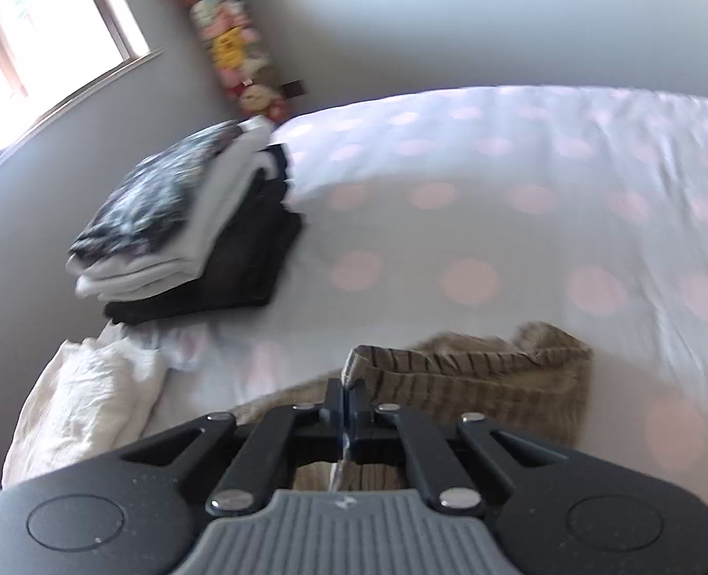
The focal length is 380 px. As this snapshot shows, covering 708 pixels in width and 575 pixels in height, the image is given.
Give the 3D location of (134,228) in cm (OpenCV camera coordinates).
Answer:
(-24.1, -6.6, 37.3)

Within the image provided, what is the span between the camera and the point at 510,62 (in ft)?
4.394

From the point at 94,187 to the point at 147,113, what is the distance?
42.0 centimetres

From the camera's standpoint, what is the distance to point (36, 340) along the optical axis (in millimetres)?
1016

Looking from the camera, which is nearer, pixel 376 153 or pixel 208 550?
pixel 208 550

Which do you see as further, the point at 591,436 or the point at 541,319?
the point at 541,319

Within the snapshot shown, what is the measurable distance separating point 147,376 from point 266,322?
17.6 cm

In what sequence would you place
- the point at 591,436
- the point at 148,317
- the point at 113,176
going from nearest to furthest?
1. the point at 591,436
2. the point at 148,317
3. the point at 113,176

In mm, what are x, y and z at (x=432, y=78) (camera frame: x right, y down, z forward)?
(353, -940, 1529)

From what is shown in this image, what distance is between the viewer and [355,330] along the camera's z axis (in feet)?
1.412

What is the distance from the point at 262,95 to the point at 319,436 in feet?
6.384

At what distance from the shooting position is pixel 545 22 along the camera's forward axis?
114.8 cm

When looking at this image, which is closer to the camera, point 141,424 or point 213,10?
point 141,424

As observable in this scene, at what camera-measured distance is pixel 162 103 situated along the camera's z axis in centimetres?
143.7

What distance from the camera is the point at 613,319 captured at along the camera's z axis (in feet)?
1.081

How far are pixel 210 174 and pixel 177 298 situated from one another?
7.11 inches

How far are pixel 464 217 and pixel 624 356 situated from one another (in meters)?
0.279

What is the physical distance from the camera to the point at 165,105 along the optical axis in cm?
145.2

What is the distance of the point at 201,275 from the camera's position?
0.461m

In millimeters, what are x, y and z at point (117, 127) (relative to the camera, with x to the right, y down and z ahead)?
(-955, -659, 1258)

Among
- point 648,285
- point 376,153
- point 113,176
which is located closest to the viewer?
point 648,285

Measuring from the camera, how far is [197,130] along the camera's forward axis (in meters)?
1.628

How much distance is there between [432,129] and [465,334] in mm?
494
